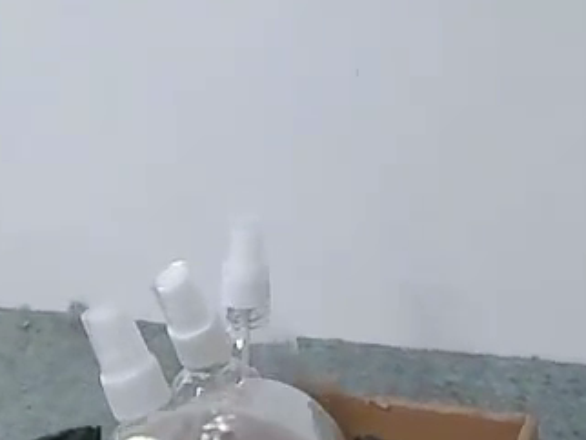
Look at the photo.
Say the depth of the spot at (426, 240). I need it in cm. Depth: 50.4 centimetres.
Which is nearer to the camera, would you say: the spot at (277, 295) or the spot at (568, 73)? Looks like the spot at (568, 73).
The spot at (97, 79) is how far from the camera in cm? Around 54.4 centimetres.
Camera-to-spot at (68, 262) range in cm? It's about 62.1 centimetres away.
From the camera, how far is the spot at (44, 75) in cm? Its depth is about 55.7 centimetres.
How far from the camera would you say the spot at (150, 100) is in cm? That's 53.8 centimetres.
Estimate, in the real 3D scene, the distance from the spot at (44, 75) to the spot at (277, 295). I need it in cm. approx 21.9 centimetres
